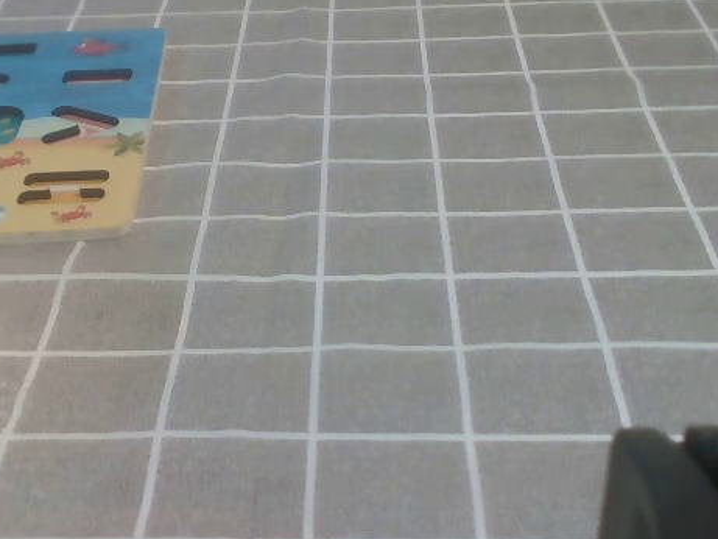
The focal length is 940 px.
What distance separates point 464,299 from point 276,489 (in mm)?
102

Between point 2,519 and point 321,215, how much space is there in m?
0.168

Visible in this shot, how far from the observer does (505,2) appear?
0.519 meters

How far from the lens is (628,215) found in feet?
1.197

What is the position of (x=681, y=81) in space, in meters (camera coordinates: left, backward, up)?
(-0.146, -0.443, 0.085)

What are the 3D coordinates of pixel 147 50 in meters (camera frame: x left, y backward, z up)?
(0.108, -0.483, 0.112)

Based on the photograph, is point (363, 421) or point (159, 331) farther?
point (159, 331)

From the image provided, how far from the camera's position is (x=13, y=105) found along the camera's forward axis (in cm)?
44.4

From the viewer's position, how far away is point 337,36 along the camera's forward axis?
496 mm

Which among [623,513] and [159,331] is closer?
[623,513]

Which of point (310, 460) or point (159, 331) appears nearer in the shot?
point (310, 460)

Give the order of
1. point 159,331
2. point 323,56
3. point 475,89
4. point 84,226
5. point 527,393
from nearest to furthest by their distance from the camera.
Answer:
1. point 527,393
2. point 159,331
3. point 84,226
4. point 475,89
5. point 323,56

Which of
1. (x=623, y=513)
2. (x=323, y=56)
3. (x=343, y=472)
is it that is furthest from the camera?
(x=323, y=56)

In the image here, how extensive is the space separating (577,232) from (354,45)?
183mm

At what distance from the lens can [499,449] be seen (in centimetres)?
27.7

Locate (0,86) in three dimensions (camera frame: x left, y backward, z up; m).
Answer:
(0.175, -0.459, 0.089)

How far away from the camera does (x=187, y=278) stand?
345mm

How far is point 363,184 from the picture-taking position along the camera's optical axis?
38.9 centimetres

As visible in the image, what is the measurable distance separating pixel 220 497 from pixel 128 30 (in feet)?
1.036

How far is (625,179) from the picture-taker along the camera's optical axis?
15.11 inches

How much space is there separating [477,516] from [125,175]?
21.8 centimetres

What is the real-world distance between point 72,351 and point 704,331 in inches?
8.26

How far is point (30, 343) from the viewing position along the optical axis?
0.320 meters
